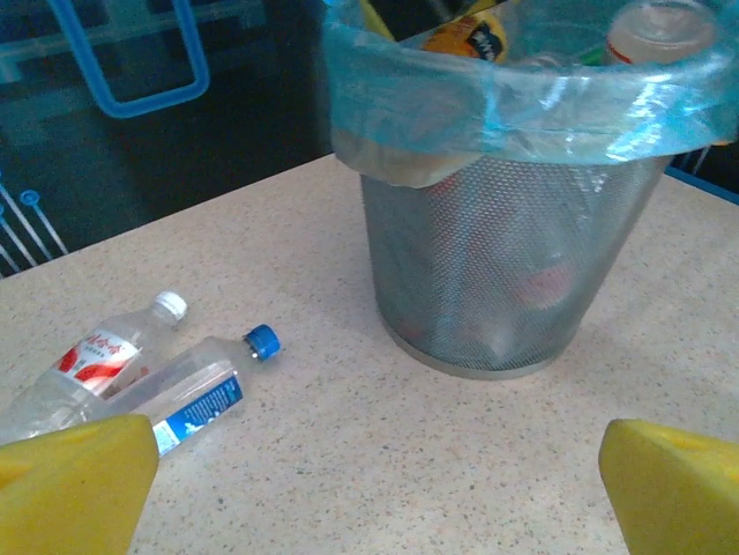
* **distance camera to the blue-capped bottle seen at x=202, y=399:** 365 millimeters.
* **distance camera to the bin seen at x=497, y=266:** 310 millimeters.
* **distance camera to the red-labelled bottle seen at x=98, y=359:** 373 millimeters.
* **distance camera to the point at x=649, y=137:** 214 millimeters.
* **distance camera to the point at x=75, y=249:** 575 millimeters.
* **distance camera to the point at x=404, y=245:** 345 millimeters.
